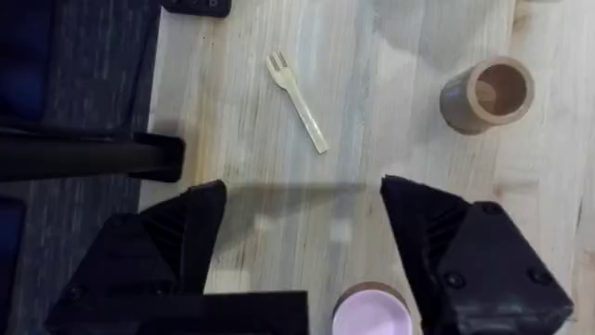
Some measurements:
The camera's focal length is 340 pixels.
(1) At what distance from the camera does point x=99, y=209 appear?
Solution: Point x=99, y=209 sits about 46.7in away.
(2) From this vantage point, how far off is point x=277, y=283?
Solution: About 13.7in.
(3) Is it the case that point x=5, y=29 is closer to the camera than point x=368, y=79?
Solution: no
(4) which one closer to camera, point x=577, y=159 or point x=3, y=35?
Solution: Pretty sure it's point x=577, y=159.
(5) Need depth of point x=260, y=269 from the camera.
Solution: About 13.7in from the camera.
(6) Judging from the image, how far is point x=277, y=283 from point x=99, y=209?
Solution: I get 42.5in.
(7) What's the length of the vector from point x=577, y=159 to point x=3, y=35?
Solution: Roughly 57.9in in a straight line.
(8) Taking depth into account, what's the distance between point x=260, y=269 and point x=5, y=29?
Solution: Straight line: 49.6in.
